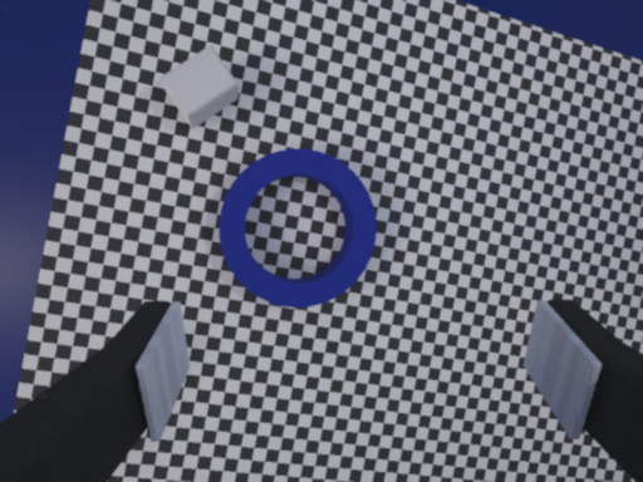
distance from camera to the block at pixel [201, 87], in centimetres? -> 28.0
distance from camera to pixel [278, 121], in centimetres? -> 32.9
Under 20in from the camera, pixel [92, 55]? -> yes
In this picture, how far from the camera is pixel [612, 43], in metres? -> 1.395
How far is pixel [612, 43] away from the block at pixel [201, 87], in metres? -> 1.570
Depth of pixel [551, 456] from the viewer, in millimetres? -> 389
